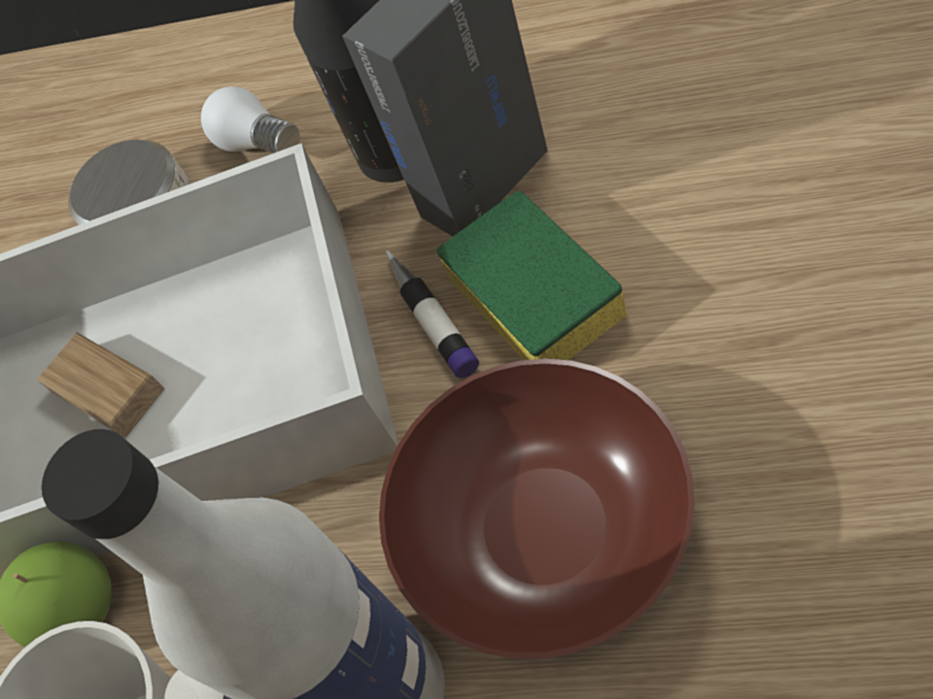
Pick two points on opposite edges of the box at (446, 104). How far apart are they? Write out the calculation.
Real size ≈ 10.2 cm
Edge pixels: (384, 132), (528, 70)
Apparent size = sqrt((528 - 384)^2 + (132 - 70)^2) = 157 px
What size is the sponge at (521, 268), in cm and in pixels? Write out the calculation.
Real size ≈ 11.0 cm
Edge pixels: (476, 219), (590, 342)
Apparent size = sqrt((590 - 476)^2 + (342 - 219)^2) = 168 px
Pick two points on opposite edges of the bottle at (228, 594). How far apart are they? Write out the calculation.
Real size ≈ 7.3 cm
Edge pixels: (166, 656), (307, 517)
Apparent size = sqrt((307 - 166)^2 + (656 - 517)^2) = 198 px
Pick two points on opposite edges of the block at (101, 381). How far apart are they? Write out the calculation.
Real size ≈ 4.2 cm
Edge pixels: (83, 411), (118, 356)
Apparent size = sqrt((118 - 83)^2 + (411 - 356)^2) = 65 px
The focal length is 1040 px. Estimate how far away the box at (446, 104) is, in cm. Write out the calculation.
Distance = focal length * real size / apparent size = 1040 * 10.2 / 157 = 67.6 cm
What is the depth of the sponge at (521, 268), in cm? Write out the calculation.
Distance = focal length * real size / apparent size = 1040 * 11.0 / 168 = 68.1 cm
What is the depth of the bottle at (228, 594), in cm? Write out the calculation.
Distance = focal length * real size / apparent size = 1040 * 7.3 / 198 = 38.3 cm
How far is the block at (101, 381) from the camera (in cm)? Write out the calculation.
Distance = focal length * real size / apparent size = 1040 * 4.2 / 65 = 67.2 cm
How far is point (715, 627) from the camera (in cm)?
54.7
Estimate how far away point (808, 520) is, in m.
0.564
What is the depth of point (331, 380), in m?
0.675
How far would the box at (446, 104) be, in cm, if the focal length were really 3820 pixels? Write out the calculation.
Distance = focal length * real size / apparent size = 3820 * 10.2 / 157 = 248.2 cm
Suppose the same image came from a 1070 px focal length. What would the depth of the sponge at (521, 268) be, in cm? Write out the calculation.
Distance = focal length * real size / apparent size = 1070 * 11.0 / 168 = 70.1 cm
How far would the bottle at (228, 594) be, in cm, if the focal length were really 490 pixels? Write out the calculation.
Distance = focal length * real size / apparent size = 490 * 7.3 / 198 = 18.1 cm
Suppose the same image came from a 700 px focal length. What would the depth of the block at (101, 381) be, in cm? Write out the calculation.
Distance = focal length * real size / apparent size = 700 * 4.2 / 65 = 45.2 cm
